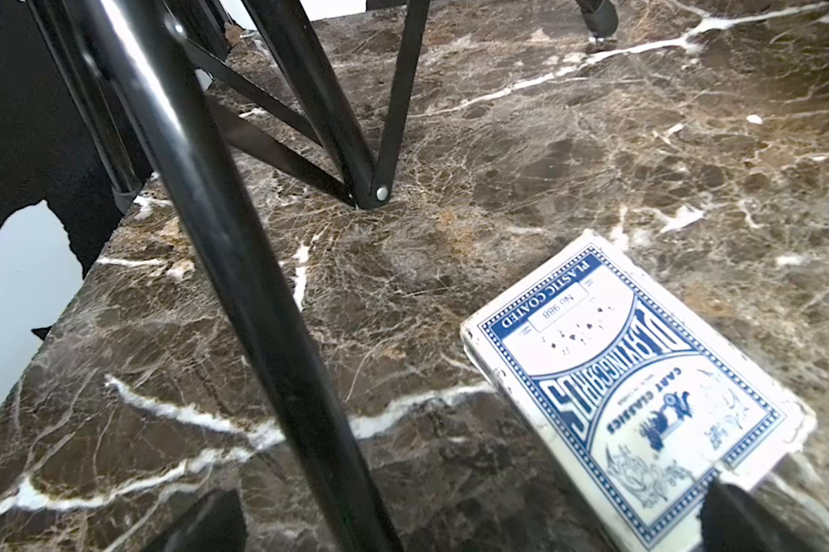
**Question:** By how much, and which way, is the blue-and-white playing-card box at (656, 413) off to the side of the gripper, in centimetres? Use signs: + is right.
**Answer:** +5.7

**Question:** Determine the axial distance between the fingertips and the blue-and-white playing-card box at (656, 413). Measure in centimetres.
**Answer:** 4.2

